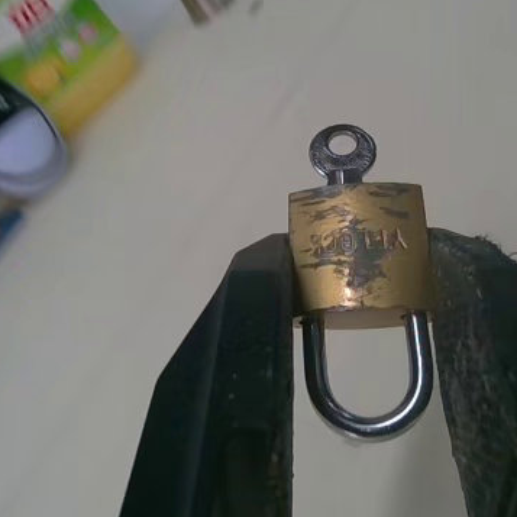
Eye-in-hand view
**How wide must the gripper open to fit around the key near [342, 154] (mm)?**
Somewhere near 12 mm.

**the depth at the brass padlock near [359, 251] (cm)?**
Approximately 8.8 cm.

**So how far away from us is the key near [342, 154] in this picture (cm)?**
Estimated at 10.2 cm.

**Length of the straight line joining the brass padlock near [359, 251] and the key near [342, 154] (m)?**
Close to 0.021 m.

